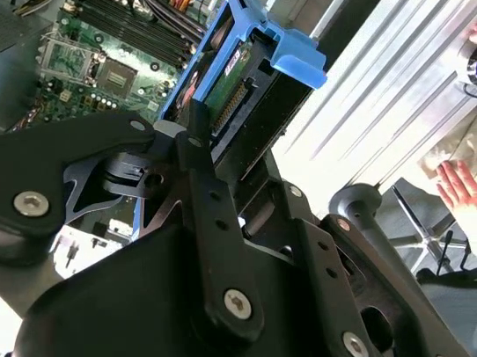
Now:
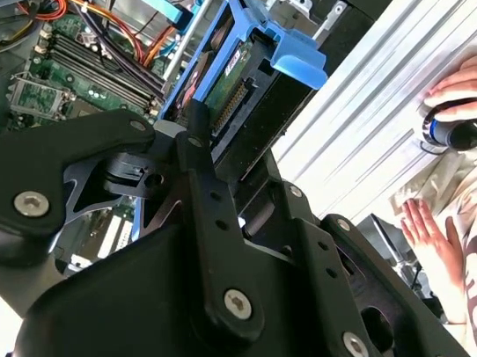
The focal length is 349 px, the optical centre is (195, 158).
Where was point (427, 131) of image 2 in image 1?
[472, 72]
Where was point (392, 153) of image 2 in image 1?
[433, 100]
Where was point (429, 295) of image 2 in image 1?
[459, 268]
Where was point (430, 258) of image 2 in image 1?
[471, 218]
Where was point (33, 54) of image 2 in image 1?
[60, 15]
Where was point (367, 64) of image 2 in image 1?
[407, 3]
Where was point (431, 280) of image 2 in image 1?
[472, 241]
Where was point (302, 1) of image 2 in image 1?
out of view
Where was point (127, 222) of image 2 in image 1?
hidden
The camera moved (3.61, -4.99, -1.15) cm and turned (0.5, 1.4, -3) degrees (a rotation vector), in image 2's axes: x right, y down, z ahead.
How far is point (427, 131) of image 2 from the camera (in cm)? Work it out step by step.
Same point in image 1: (472, 72)
Lens distortion: too large to triangulate
Depth by eye ≈ 43.7 cm
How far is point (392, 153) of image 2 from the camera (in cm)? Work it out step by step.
Same point in image 1: (433, 100)
Lens distortion: small
With the camera's turn undone = (433, 100) rotated by (-0.5, -1.4, 3) degrees = (423, 116)
Disparity in y = 116 - 153 = -37 px
Pixels from centre = 116 - 158 = -42 px
Depth = (focal length * move down - pixels from centre * move ahead) / disparity = (349 * (-4.99) - (-42) * (-1.15)) / (-37) = (-1741.51 - 48.3) / (-37) = -1789.81 / (-37) = 48.4 cm
